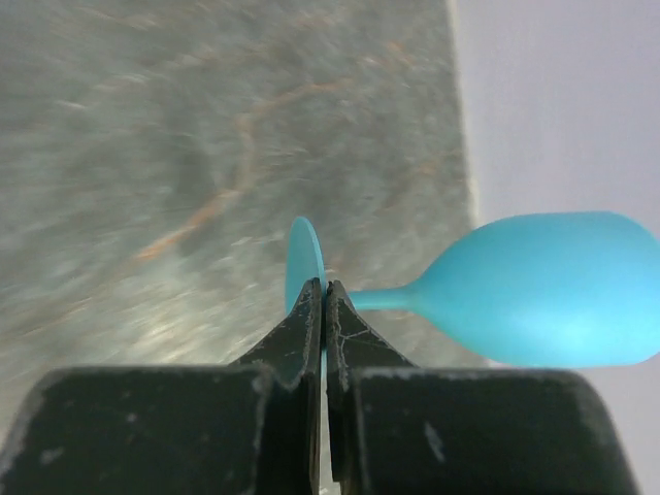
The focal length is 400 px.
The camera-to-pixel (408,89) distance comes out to 333 millimeters.
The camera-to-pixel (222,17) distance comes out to 248 millimeters.
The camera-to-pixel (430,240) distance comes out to 367 millimeters.
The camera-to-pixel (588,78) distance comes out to 315 millimeters.
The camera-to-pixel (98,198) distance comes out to 223 millimeters.
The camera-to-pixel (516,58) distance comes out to 354 millimeters.
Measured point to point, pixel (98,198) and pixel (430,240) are 264 millimeters apart.
